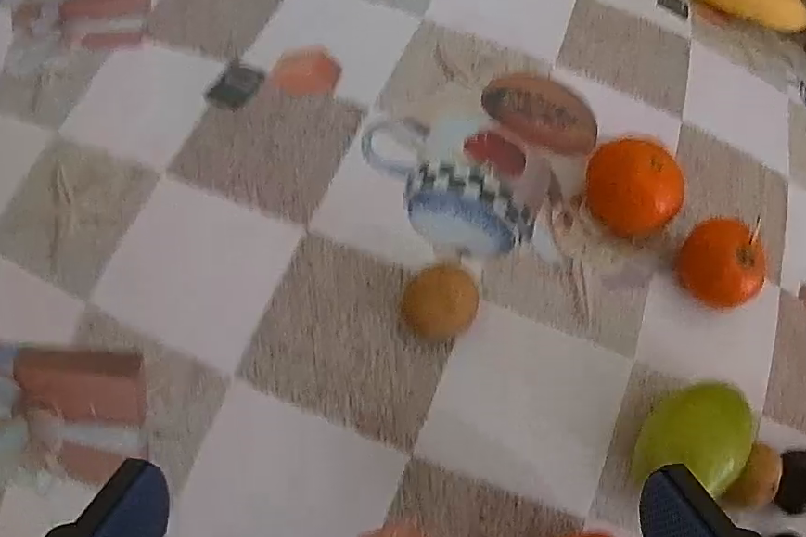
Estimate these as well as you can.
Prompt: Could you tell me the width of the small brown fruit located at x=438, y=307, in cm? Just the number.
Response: 2.6

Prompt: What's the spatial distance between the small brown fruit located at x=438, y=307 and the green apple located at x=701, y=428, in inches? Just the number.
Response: 3.8

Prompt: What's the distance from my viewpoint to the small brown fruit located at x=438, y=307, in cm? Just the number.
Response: 18.3

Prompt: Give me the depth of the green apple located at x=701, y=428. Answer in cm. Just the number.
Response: 16.3

